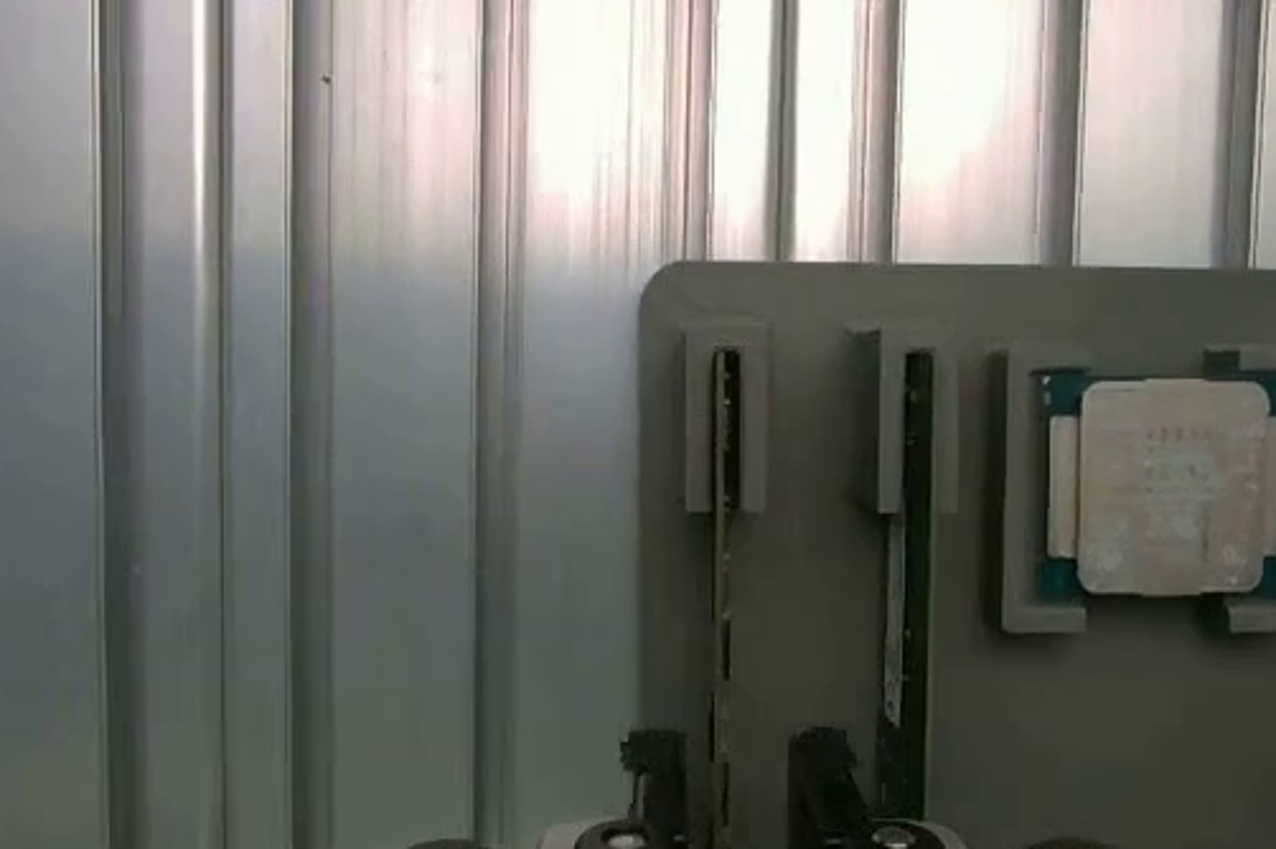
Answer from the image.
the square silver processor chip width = 3.9 centimeters.
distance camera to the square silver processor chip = 19.8 centimeters.
